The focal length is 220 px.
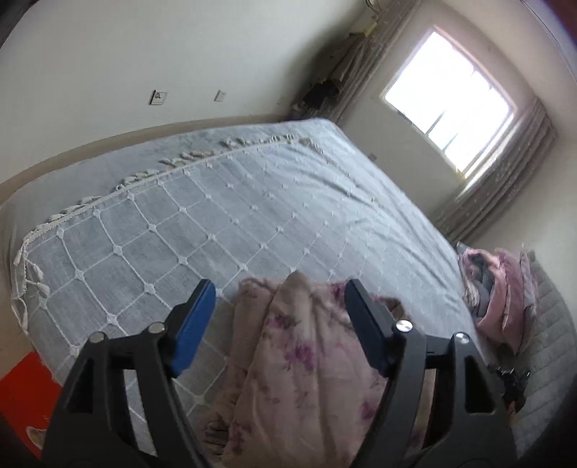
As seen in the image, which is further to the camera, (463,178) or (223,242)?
(463,178)

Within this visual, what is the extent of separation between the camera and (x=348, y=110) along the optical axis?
216.0cm

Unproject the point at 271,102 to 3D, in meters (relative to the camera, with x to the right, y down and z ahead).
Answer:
(-0.092, -1.187, 1.848)

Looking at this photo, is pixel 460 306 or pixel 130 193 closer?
pixel 130 193

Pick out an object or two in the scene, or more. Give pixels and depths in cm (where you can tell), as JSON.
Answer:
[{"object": "window", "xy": [451, 104]}, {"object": "grey bed cover", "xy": [224, 216], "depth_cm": 40.0}]

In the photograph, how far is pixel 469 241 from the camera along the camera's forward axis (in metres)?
1.882

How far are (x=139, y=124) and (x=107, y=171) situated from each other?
35.03 inches

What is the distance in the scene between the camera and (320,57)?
172.4 centimetres

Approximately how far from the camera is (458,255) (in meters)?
1.295

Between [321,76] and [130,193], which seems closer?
[130,193]

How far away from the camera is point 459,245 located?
1.283m

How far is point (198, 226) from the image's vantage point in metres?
0.354

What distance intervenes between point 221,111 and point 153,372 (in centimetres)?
167.9

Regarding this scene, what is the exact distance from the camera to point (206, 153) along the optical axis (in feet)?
1.549

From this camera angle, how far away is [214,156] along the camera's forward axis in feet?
1.592

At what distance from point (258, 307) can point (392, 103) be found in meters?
2.667

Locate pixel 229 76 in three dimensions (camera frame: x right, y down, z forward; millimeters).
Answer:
(-337, -996, 1174)

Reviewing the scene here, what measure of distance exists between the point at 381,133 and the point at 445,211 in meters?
1.150
